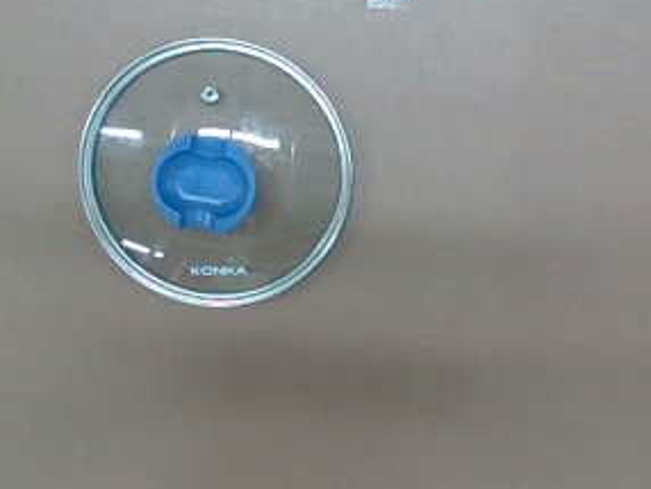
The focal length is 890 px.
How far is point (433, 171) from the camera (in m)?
0.569
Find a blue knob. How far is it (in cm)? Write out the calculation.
Pixel: (205, 185)
Opposite edges: (154, 174), (255, 192)
Apparent span = sqrt((255 - 154)**2 + (192 - 174)**2) = 103 px
Physical span ~ 6.0 cm
Depth = focal length * physical span / apparent span = 890 * 6.0 / 103 = 51.8 cm
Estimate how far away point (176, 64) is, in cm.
55.0
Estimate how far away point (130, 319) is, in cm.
58.2
